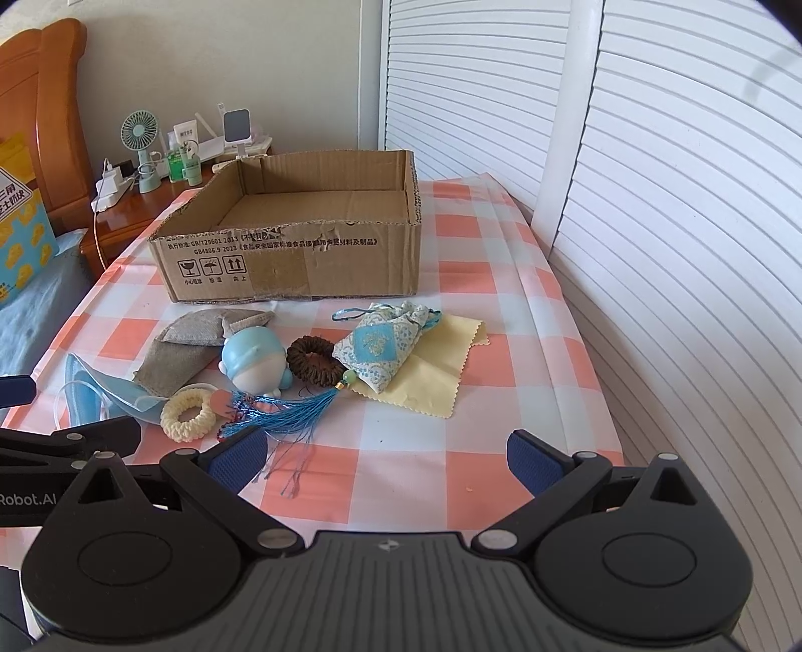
I'd like to know the width of the brown hair scrunchie. Give it in centimeters. Round it. Say it as you would aloud.
five centimetres
Please determine how far apart the brown hair scrunchie at [310, 360] and the wooden nightstand at [135, 211] are. Give it in centimeters. Round it. Say it as you would aloud.
seventy centimetres
Give an estimate of the distance between the small fan at [140, 128] and the cardboard box at [254, 254]. Give it in centimeters. Round it. Say it as you would aloud.
seventy-three centimetres
What depth would a depth sensor at the camera report for the cardboard box at [254, 254] in centimeters? Round it. Say it as you would aloud.
thirty-one centimetres
